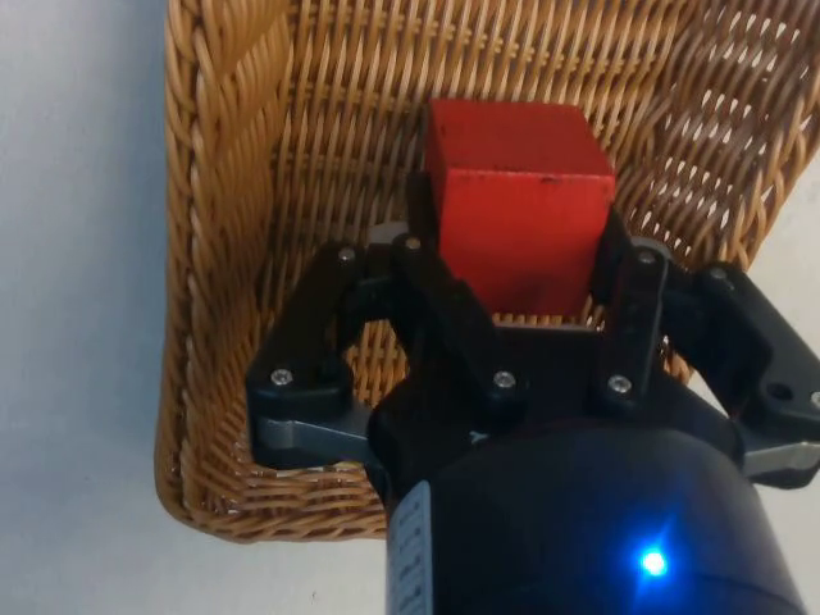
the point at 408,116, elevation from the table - 15 mm
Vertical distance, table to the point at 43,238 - 0 mm
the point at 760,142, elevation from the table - 53 mm
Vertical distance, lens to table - 269 mm
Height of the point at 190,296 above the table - 65 mm
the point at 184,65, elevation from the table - 66 mm
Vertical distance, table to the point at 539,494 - 196 mm
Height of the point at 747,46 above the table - 33 mm
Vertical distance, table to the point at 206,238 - 63 mm
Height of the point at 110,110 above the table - 0 mm
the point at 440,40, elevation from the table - 16 mm
